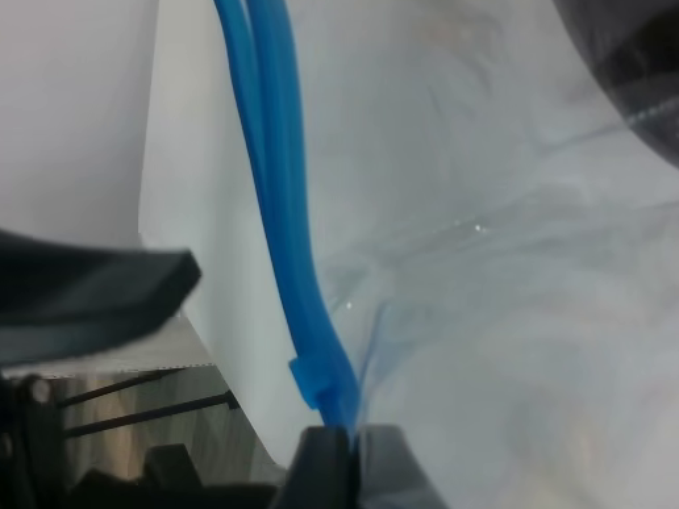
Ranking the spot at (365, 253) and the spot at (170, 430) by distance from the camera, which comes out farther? the spot at (170, 430)
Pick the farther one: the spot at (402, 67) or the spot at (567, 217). the spot at (402, 67)
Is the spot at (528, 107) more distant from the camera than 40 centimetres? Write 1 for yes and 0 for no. 0
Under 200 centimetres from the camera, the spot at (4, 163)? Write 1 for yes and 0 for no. 1
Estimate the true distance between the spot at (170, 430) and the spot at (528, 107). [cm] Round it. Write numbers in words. two hundred ninety centimetres
